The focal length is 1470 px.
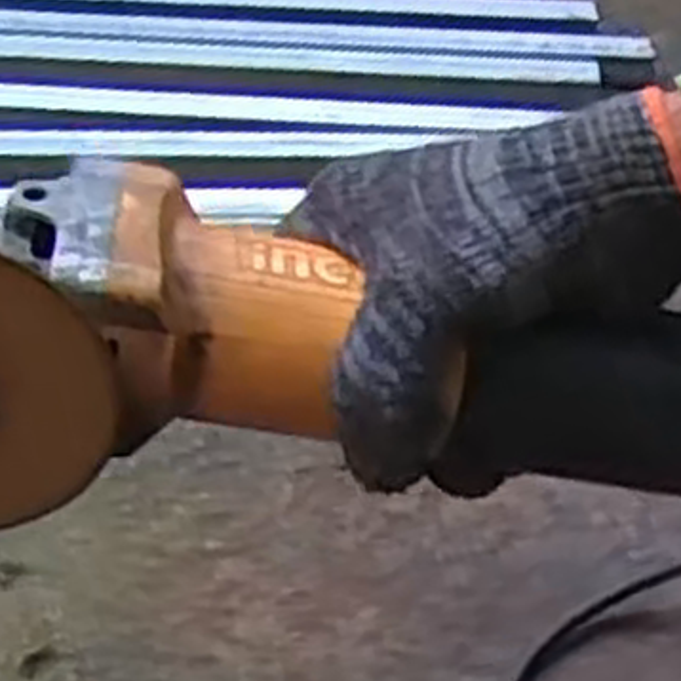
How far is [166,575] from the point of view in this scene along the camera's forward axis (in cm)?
57.3

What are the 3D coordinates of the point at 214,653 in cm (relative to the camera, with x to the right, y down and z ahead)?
(-4.7, 11.6, 54.9)

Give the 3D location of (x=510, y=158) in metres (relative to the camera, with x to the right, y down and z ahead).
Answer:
(0.047, -0.050, 0.408)

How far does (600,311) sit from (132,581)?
9.29 inches

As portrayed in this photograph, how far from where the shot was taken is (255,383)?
1.357ft

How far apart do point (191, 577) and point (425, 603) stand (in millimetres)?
91

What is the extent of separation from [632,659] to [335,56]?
395mm

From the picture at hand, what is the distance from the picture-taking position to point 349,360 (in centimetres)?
40.0

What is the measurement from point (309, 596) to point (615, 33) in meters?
0.40

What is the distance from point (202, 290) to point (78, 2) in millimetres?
480

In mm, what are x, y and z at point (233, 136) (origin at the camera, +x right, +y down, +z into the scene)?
(-54, -102, 735)

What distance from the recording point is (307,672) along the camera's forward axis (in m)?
0.54

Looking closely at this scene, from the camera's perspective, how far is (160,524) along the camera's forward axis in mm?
591

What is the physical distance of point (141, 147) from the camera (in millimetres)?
738

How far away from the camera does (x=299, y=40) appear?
0.81m

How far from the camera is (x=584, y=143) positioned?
0.40 meters

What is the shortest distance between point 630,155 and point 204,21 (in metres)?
0.47

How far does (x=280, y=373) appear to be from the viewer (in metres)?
0.41
